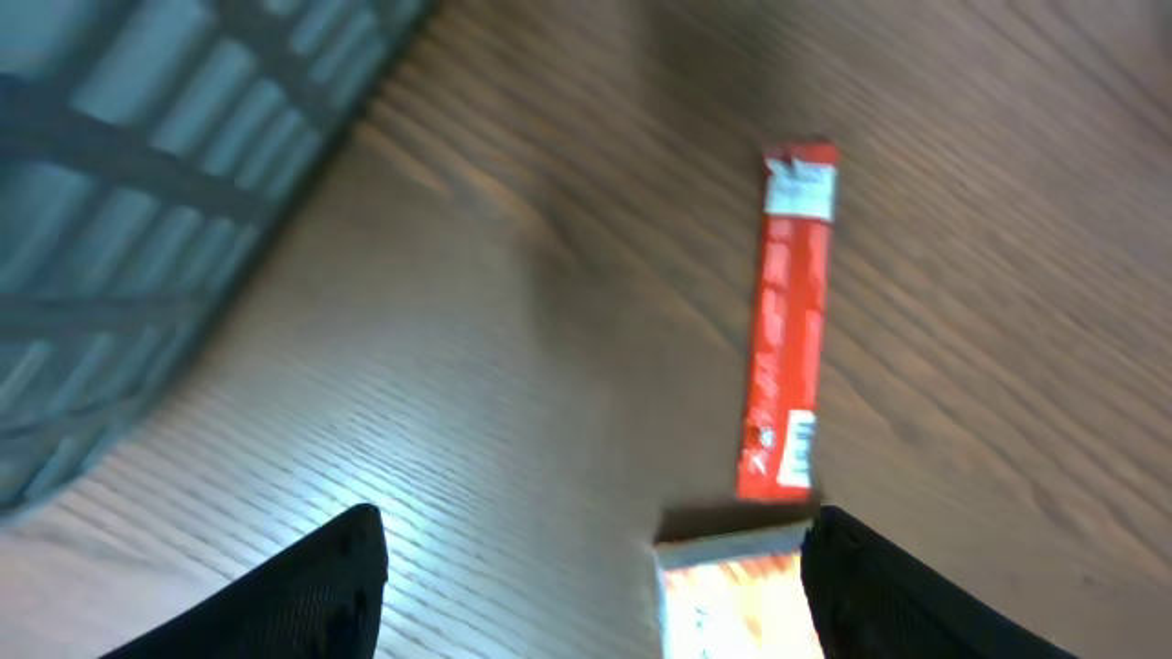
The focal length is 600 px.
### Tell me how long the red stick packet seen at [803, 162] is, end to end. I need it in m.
about 0.157 m

